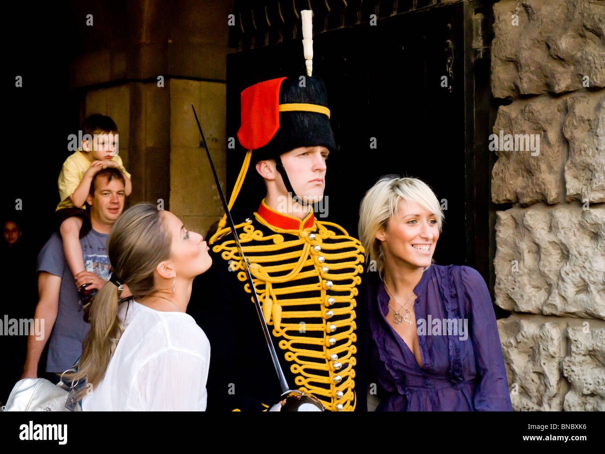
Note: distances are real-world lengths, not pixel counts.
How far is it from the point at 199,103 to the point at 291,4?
3.67ft

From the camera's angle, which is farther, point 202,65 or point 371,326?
point 202,65

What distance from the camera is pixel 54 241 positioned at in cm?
352

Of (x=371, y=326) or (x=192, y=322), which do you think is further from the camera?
(x=371, y=326)

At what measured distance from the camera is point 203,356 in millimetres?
2104

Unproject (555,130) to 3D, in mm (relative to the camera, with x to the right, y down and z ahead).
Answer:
(954, -363, 2810)

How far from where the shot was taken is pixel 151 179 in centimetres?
444

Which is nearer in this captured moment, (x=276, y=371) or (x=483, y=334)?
(x=276, y=371)

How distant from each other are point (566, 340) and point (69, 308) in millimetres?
2198

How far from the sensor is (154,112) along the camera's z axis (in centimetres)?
449

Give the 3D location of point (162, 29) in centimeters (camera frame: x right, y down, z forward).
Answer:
(-83, -118, 444)

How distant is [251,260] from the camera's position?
7.70 feet

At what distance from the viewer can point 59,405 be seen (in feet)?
6.97

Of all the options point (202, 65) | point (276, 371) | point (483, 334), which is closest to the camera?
point (276, 371)

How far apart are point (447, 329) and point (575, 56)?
1125mm

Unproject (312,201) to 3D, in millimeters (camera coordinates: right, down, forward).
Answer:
(32, -80, 2367)

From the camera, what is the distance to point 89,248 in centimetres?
350

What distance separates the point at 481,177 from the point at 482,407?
3.23 feet

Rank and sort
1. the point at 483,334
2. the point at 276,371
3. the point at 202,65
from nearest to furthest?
the point at 276,371, the point at 483,334, the point at 202,65

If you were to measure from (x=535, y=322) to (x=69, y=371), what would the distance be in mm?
1721

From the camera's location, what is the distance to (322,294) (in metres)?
2.35

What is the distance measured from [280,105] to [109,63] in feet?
8.55

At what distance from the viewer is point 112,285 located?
2.22 metres
